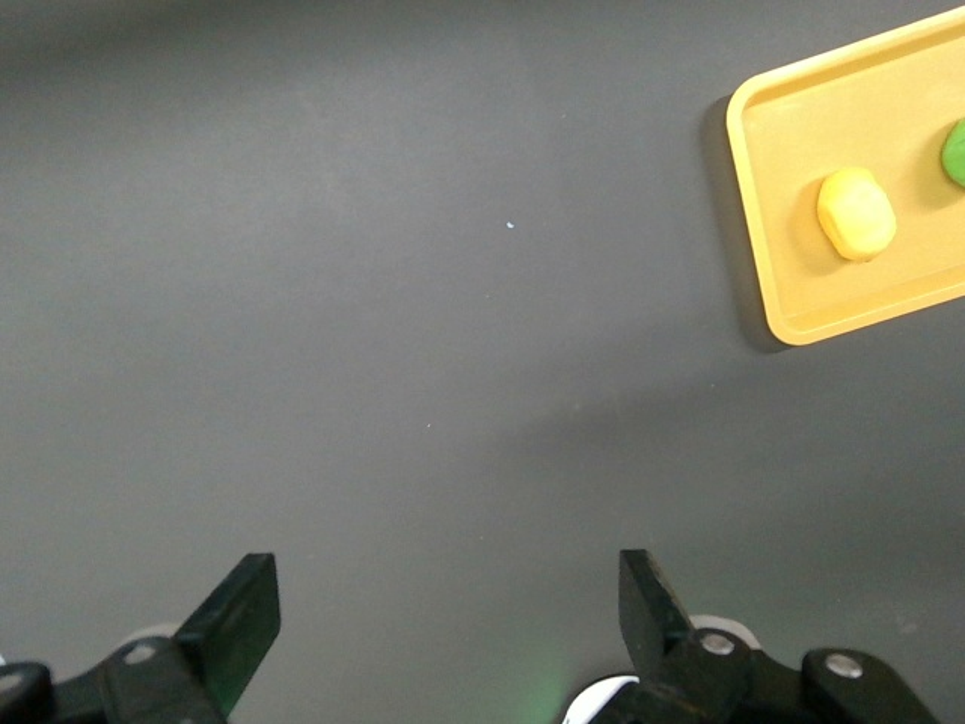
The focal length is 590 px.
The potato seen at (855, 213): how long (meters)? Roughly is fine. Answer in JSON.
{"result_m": 0.09}
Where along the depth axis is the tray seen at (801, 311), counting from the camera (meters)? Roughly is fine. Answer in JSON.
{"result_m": 0.61}
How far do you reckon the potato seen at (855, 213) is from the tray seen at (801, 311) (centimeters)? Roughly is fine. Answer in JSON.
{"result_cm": 11}
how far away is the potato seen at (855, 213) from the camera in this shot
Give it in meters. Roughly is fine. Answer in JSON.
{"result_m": 0.53}
